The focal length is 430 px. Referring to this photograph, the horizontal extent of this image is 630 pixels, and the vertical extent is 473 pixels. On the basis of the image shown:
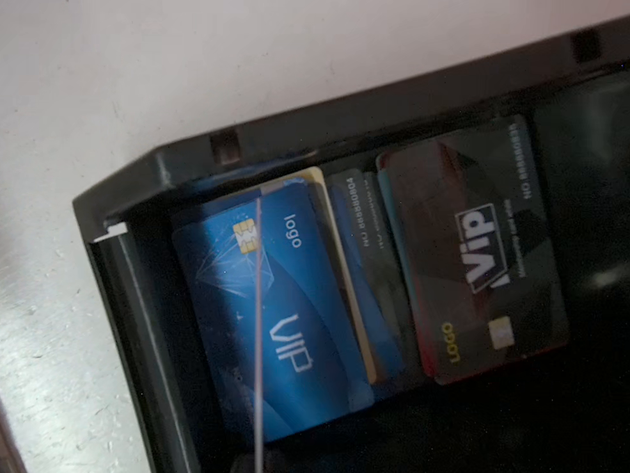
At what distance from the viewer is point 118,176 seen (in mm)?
110

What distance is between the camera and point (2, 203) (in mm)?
160

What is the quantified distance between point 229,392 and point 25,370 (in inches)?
3.50

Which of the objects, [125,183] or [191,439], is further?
[191,439]

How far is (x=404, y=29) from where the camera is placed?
182 mm

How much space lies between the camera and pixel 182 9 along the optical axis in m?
0.166

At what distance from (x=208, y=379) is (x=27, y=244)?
91 millimetres

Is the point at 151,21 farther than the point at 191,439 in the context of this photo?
Yes

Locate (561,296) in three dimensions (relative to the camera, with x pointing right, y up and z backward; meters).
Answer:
(0.095, -0.022, -0.181)

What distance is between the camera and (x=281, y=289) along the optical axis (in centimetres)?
16.1

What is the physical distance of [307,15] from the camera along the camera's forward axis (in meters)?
0.175

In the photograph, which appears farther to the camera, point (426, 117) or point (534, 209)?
point (534, 209)

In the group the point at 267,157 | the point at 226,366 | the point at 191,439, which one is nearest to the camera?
the point at 267,157

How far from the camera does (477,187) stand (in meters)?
0.171

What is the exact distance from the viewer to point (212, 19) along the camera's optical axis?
0.168 metres

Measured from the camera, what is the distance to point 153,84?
166mm

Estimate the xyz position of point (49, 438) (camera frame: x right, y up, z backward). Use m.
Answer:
(-0.113, -0.081, -0.171)

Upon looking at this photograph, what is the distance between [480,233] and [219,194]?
0.100 meters

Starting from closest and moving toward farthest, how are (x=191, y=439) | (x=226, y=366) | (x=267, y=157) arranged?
1. (x=267, y=157)
2. (x=191, y=439)
3. (x=226, y=366)

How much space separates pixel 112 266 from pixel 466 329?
134mm

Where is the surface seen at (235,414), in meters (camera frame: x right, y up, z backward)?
(-0.031, -0.063, -0.160)

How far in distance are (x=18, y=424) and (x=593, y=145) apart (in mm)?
237

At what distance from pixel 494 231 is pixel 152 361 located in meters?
0.133
